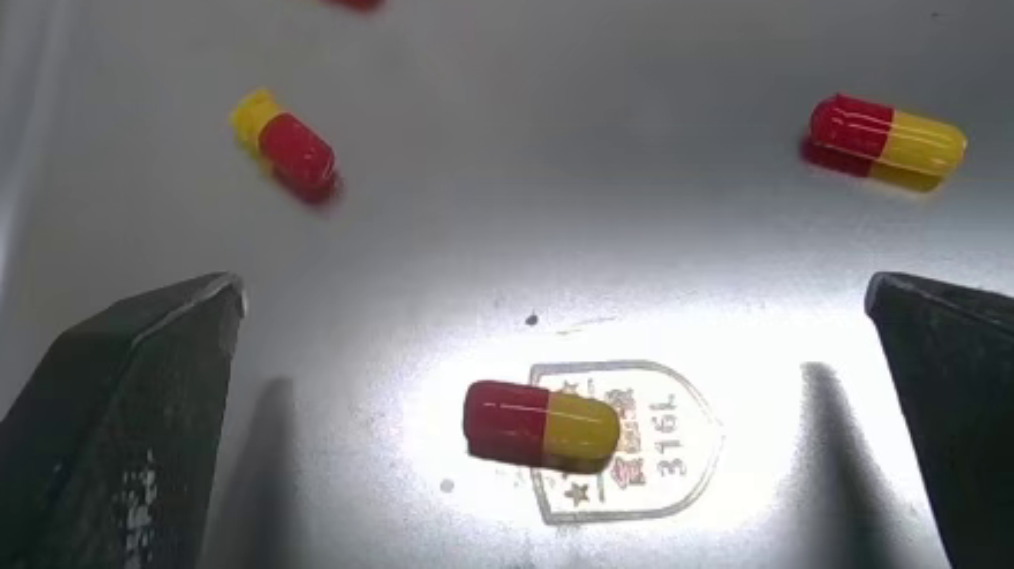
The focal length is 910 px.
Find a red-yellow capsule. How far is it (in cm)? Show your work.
Position in the image: (515, 422)
Edge pixels: (465, 416), (618, 437)
Size in the image = √((618 − 465)² + (437 − 416)²) = 154 px
Actual size ≈ 1.9 cm
Distance = focal length × actual size ÷ size in the image = 910 × 1.9 ÷ 154 = 11.2 cm
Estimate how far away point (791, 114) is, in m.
0.132
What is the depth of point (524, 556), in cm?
10.4
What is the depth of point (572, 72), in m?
0.139
